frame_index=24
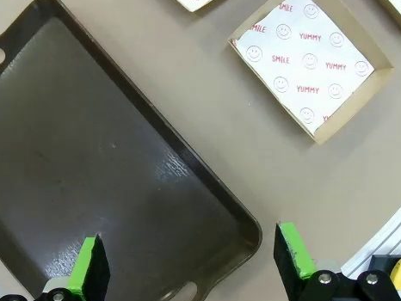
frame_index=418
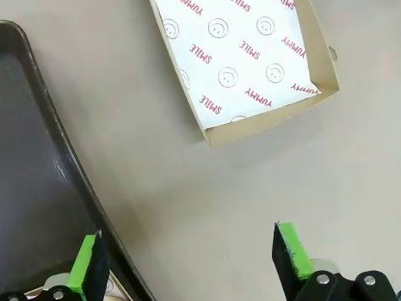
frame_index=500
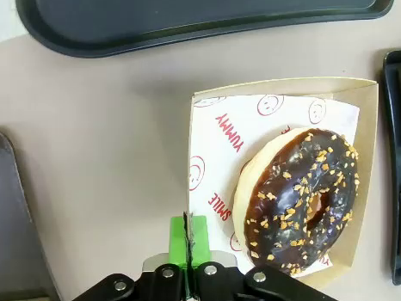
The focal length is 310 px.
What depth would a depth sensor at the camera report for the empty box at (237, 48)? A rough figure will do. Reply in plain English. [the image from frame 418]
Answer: The empty box at (237, 48) sits about 26cm away.
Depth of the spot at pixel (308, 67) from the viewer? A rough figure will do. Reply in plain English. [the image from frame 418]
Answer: Estimated at 27cm.
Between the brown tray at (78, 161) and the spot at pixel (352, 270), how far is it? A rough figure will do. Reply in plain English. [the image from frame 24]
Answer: Estimated: 47cm.
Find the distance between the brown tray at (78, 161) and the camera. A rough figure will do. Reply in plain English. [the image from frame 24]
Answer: Close to 34cm.
